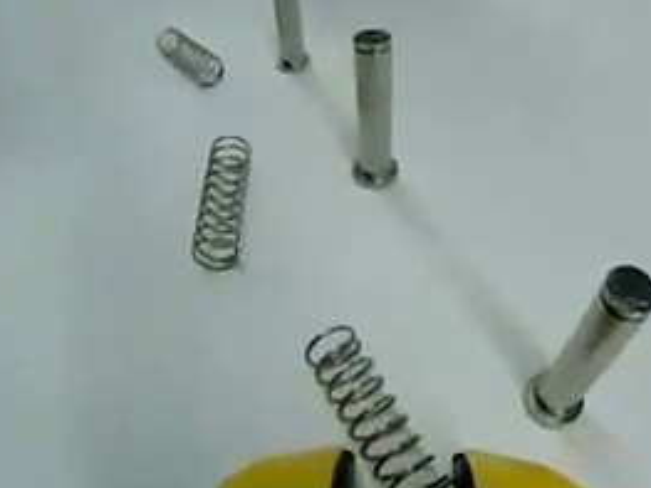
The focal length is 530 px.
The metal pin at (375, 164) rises 6 centimetres from the table.
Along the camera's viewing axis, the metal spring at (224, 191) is 19 centimetres out.
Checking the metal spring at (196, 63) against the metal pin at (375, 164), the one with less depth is the metal pin.
